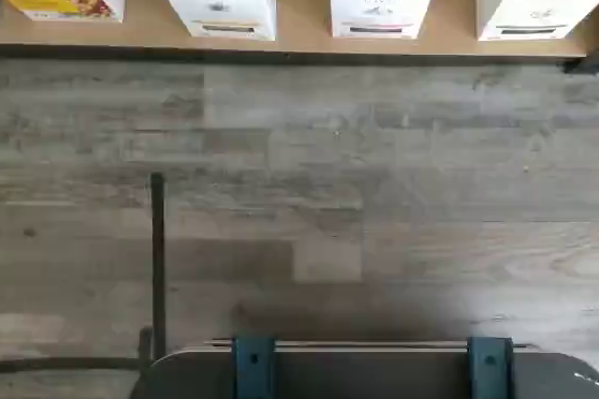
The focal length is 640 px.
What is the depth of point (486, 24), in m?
0.85
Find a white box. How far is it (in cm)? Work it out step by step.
Location: (514, 12)
Edge pixels: (477, 12), (588, 12)
Size in pixels = 588 − 477 = 111 px
Real size ≈ 14.3 cm
Depth = focal length × real size / size in pixels = 640 × 14.3 / 111 = 82.5 cm
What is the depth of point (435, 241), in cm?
98.0
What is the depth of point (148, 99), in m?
1.00
